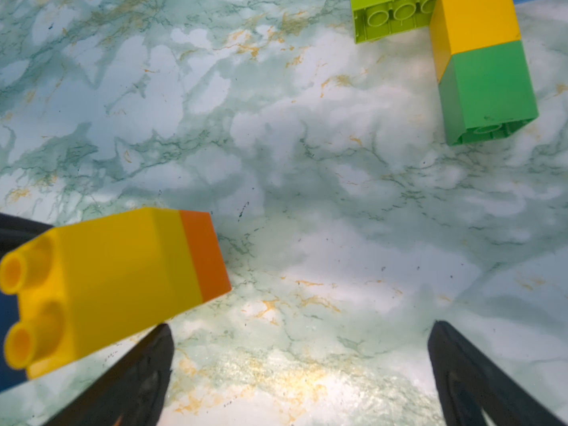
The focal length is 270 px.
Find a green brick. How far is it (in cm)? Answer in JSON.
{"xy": [485, 86], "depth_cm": 13.5}
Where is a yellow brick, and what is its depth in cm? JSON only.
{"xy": [475, 22], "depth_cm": 14.1}
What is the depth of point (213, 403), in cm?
17.9
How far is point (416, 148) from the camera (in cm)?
16.9
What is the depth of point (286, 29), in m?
0.206
